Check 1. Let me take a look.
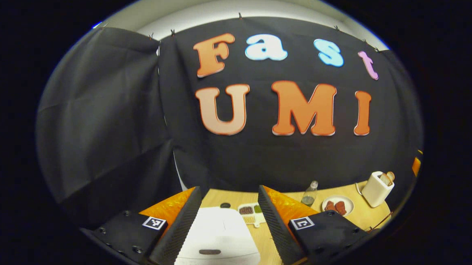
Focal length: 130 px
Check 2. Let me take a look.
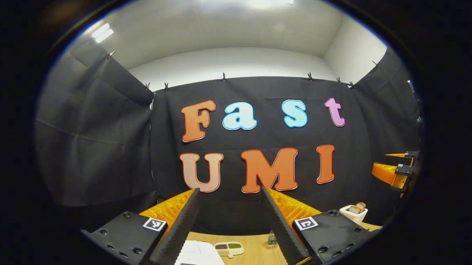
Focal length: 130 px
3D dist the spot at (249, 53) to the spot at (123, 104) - 1.78 m.
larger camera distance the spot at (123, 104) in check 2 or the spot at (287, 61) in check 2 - The spot at (287, 61) in check 2.
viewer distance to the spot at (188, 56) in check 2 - 1.59 m.
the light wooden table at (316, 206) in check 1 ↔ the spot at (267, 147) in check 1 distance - 0.46 m.
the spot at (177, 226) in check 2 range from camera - 0.06 m.
